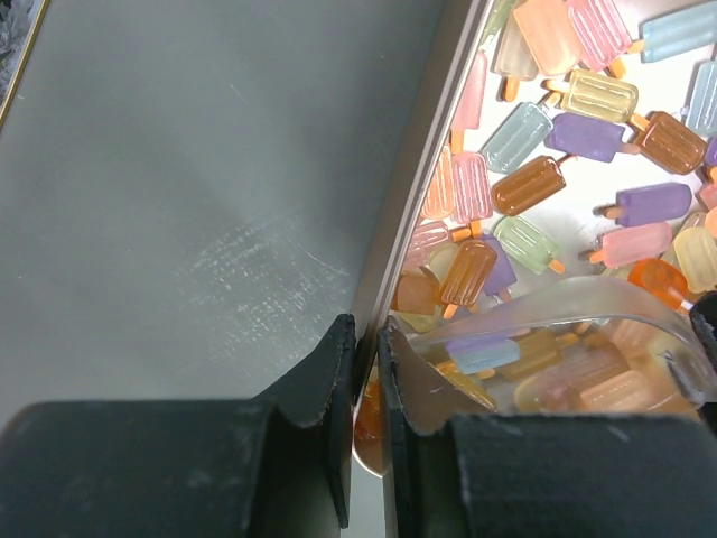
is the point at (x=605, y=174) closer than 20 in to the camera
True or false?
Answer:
True.
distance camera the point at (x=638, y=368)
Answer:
Looks like 7.0 in.
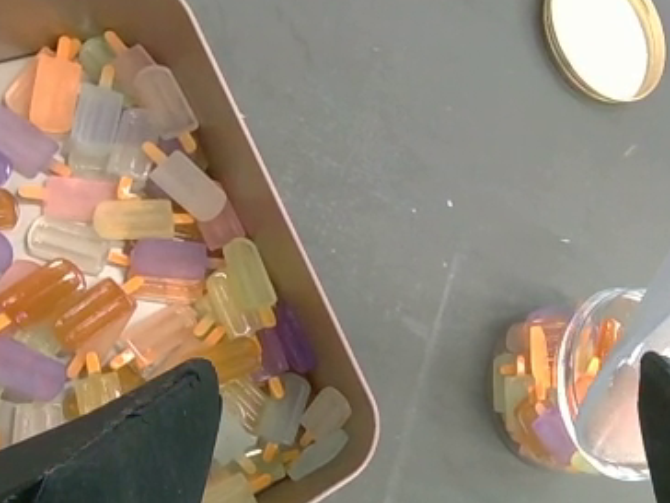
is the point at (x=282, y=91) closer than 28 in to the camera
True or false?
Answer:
True.
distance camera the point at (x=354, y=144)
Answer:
Looks like 12.9 in.
